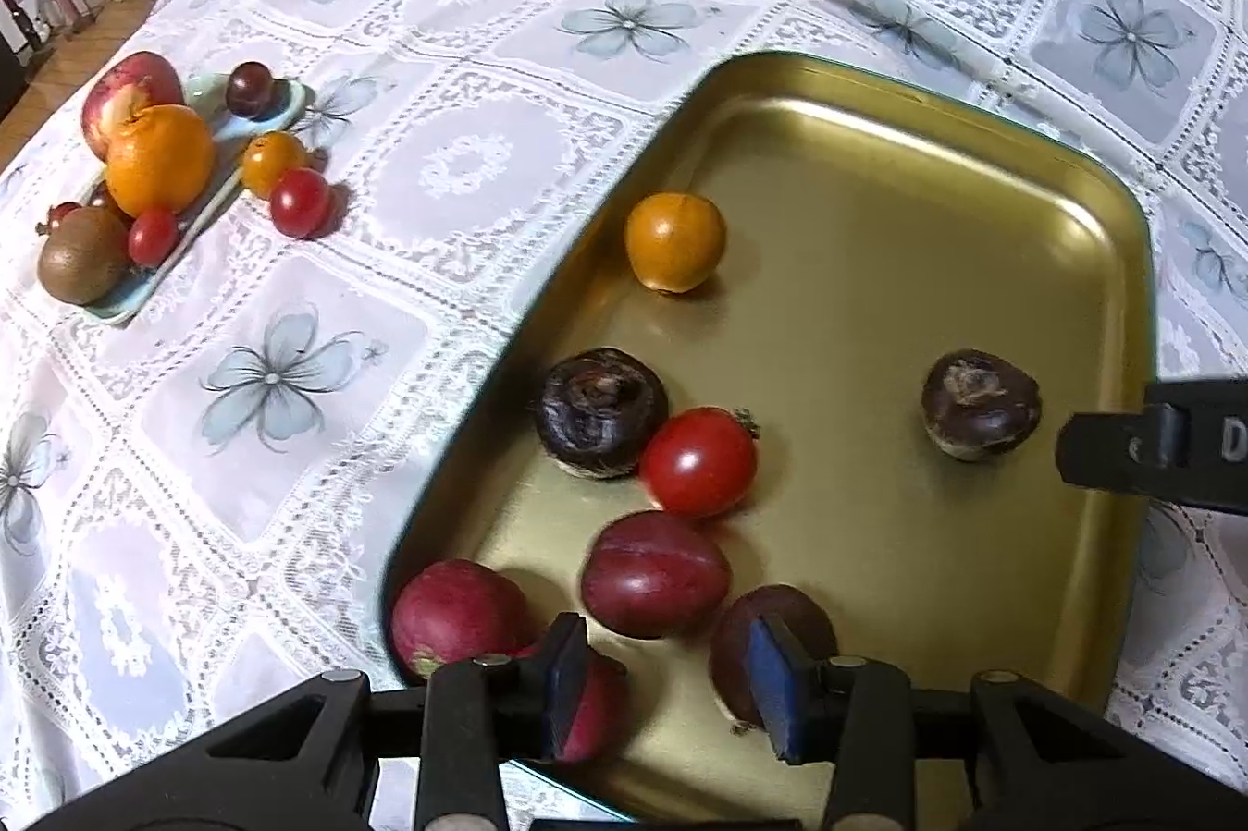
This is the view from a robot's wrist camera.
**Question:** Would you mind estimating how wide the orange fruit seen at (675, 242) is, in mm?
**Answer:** about 37 millimeters

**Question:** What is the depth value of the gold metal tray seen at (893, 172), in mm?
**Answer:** about 283 millimeters

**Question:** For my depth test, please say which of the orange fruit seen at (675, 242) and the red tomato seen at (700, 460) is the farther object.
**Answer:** the orange fruit

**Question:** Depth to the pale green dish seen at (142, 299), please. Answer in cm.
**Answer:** about 28.0 centimeters

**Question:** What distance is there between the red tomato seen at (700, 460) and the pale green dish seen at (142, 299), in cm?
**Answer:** about 31.2 centimeters

